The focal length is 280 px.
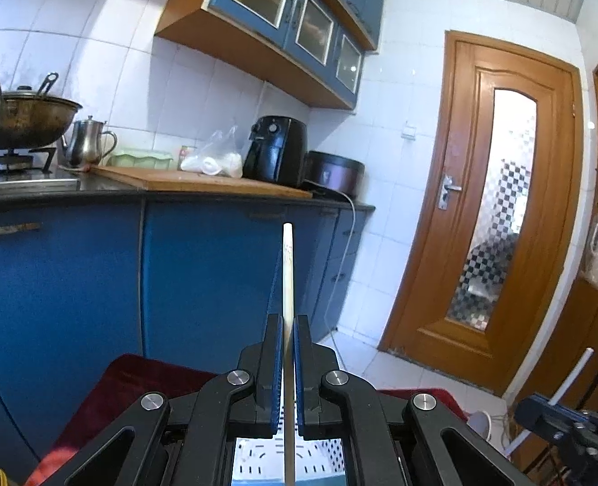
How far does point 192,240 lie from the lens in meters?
0.582

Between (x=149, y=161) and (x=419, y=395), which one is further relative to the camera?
(x=149, y=161)

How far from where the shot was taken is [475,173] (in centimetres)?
118.5

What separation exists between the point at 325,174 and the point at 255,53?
2.141ft

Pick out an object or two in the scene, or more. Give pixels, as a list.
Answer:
- chopstick (287, 275)

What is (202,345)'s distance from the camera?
2.307ft

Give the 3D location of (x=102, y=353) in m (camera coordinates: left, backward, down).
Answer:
(0.402, -0.438, 0.226)

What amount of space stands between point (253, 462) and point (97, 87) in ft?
3.420

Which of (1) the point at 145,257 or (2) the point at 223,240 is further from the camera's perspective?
(2) the point at 223,240

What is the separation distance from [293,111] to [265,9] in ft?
2.569

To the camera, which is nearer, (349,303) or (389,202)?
(389,202)

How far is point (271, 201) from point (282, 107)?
897 millimetres

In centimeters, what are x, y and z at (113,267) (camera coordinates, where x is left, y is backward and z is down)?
(34.0, -43.2, 4.4)

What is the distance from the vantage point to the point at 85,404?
8.91 inches

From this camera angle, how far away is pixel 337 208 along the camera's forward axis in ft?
3.778

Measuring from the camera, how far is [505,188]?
1111mm

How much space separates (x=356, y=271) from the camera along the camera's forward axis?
158.0cm

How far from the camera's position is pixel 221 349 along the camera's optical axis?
77.5 centimetres
